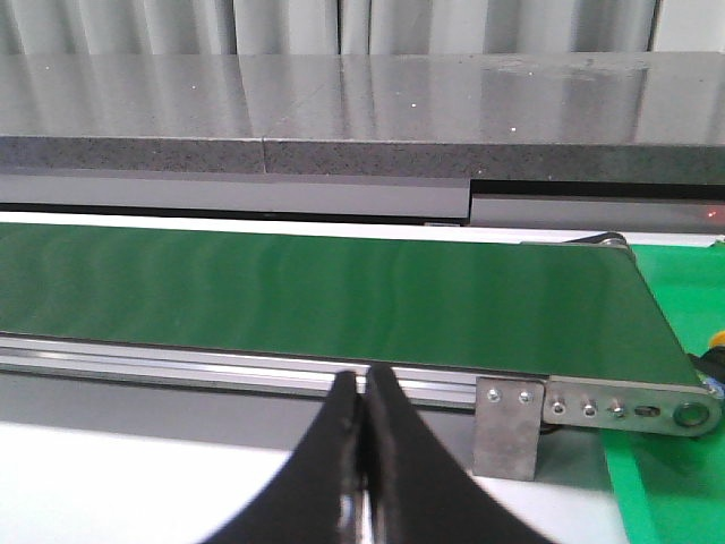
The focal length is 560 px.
Ignore everything else; how wide is the metal bracket?
Answer: Roughly 3.3 cm
Between the metal bracket located at (x=505, y=425) and the green mat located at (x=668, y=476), what's the distance?
Answer: Roughly 9.9 cm
